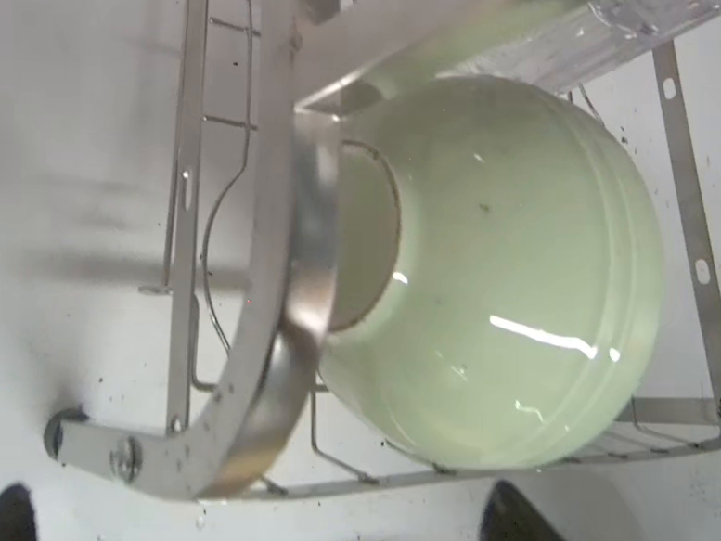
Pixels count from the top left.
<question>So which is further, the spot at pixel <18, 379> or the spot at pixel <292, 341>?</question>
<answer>the spot at pixel <18, 379></answer>
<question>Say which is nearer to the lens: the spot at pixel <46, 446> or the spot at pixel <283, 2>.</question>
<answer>the spot at pixel <283, 2></answer>
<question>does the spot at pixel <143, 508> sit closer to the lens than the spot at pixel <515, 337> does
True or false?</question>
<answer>false</answer>
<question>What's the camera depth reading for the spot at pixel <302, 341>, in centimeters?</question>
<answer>approx. 11.2 cm</answer>
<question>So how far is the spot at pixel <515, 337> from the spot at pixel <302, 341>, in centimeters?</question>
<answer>approx. 6.3 cm</answer>
